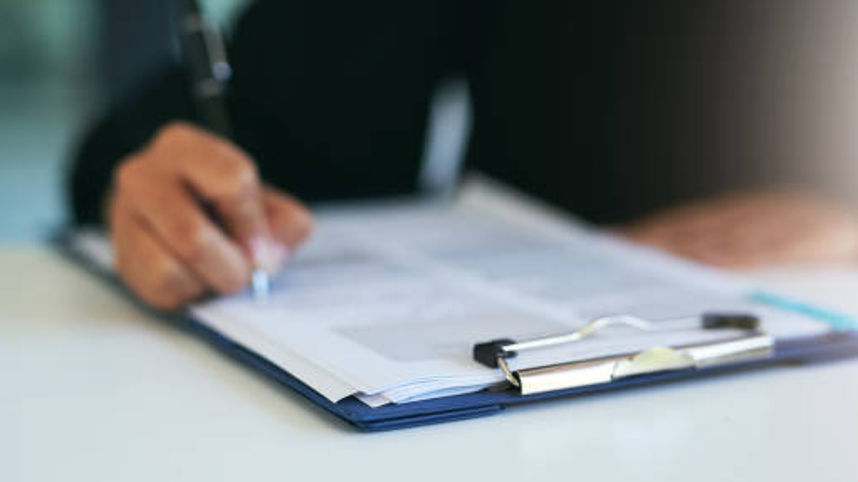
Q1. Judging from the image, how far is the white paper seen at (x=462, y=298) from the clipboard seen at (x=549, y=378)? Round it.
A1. 5 inches

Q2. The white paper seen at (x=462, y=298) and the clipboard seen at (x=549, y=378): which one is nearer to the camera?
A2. The clipboard

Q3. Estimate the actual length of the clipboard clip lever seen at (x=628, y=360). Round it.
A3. 4 inches

